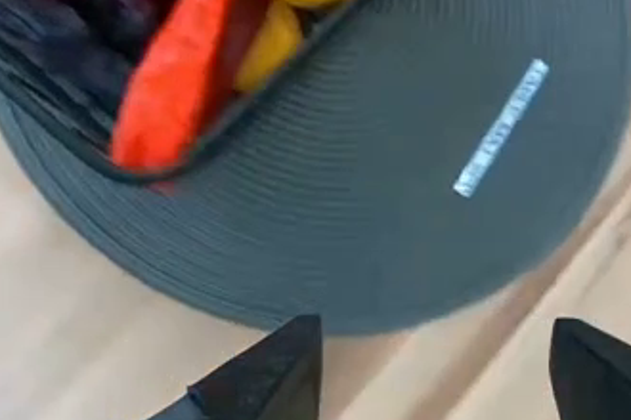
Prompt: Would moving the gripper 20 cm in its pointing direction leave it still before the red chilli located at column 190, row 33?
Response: no

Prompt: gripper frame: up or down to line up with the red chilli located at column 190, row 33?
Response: up

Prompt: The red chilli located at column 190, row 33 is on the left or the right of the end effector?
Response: left

